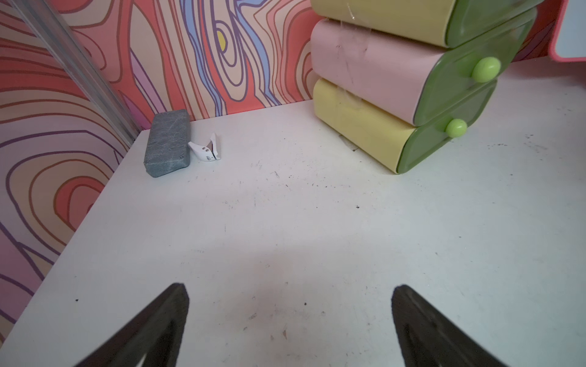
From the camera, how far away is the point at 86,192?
1.234 feet

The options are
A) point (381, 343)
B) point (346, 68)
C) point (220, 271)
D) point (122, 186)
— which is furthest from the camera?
point (122, 186)

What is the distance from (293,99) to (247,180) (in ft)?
0.868

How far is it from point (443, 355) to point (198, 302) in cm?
22.5

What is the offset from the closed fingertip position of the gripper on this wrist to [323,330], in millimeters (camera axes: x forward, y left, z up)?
(93, -27, -79)

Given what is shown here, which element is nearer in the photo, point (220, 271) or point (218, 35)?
point (220, 271)

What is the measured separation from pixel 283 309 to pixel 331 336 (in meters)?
0.050

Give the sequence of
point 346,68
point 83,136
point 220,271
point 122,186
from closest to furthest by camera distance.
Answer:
point 220,271 < point 346,68 < point 122,186 < point 83,136

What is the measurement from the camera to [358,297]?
0.665ft

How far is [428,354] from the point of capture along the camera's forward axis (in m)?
0.076

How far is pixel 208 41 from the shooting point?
407 millimetres

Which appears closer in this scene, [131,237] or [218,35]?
[131,237]

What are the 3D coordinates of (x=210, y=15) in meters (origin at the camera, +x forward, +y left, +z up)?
(0.383, 0.156, 0.288)

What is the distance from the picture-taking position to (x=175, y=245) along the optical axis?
0.267 meters

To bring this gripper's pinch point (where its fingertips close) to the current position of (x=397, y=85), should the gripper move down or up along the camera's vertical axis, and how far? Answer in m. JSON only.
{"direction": "up", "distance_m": 0.143}

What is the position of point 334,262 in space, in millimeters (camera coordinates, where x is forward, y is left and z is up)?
(227, -45, -85)

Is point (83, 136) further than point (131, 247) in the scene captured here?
Yes

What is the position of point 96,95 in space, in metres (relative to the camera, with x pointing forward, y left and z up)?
(0.408, 0.395, 0.159)

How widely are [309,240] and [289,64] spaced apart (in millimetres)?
369

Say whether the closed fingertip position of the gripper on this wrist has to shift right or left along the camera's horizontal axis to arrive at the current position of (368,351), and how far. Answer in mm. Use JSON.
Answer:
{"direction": "right", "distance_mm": 63}

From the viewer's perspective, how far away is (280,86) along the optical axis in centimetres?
47.9

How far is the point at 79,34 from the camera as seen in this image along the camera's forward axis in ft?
1.205

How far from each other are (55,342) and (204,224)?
6.76 inches

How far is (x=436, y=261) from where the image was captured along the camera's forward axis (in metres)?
0.215

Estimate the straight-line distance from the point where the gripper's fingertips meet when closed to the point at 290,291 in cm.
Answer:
13.2

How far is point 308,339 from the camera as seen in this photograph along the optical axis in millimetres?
186

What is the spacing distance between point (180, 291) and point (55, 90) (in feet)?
1.564
